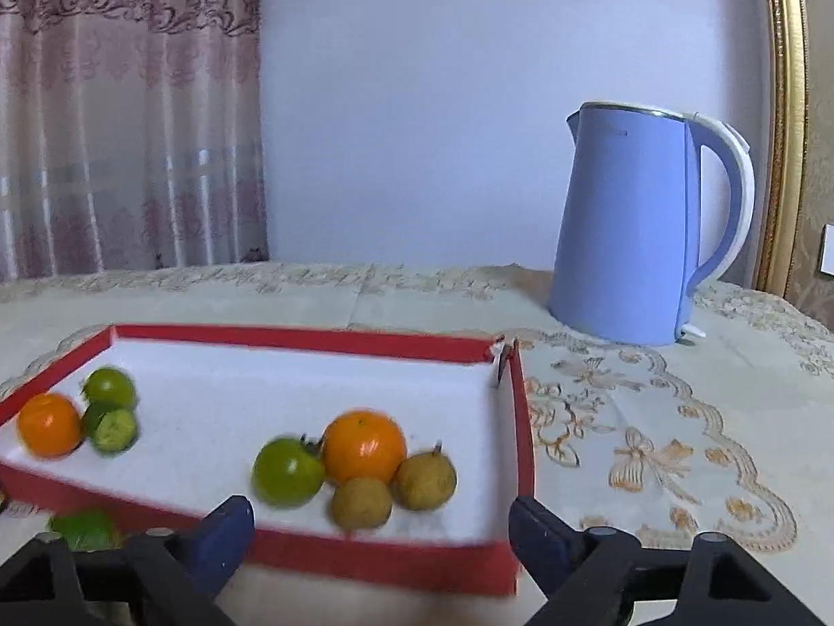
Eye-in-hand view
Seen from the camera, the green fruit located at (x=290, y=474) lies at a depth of 22.4 cm.
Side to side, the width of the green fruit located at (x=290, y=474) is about 3.3 cm.
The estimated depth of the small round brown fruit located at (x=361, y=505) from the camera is 21.0 cm.
